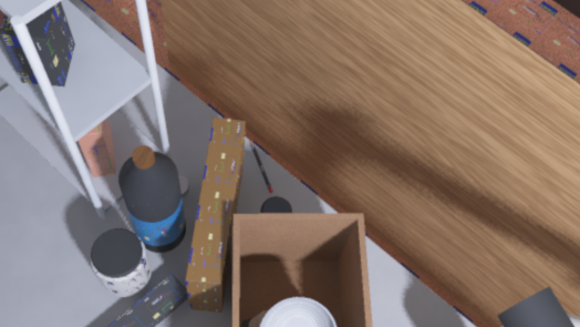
Tell me how far into the scene point (413,251) sits, measured from the camera. Roughly is fine. Use a full sentence. The estimated depth of point (413,251) from the camera is 2.0 metres.
Determine whether point (306,279) is located at a distance greater than 2 metres from the camera. no
What depth does the camera see the box near (216,216) at? Roughly is fine. Use a full sentence. In this image, the depth of the box near (216,216) is roughly 1.1 metres.
Could you estimate how far the bottle near (153,198) is from the camera? Roughly is fine. Use a full sentence. The bottle near (153,198) is at a depth of 1.0 metres.
